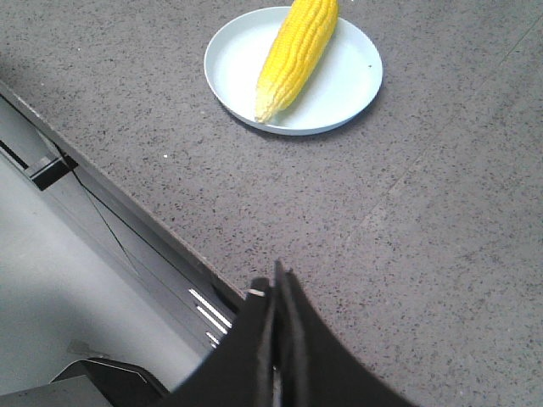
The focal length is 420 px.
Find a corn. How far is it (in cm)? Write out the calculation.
Location: (308, 27)
Endpoints: (270, 47), (313, 68)
Span in pixels = √((313 - 270)² + (68 - 47)²) = 48 px
Real span ≈ 4.6 cm
Depth = focal length · real span / span in pixels = 420 · 4.6 / 48 = 40.2 cm
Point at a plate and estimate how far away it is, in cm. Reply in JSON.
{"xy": [344, 84], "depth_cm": 44.2}
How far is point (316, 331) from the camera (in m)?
0.083
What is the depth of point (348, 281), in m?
0.330
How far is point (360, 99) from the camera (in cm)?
42.2
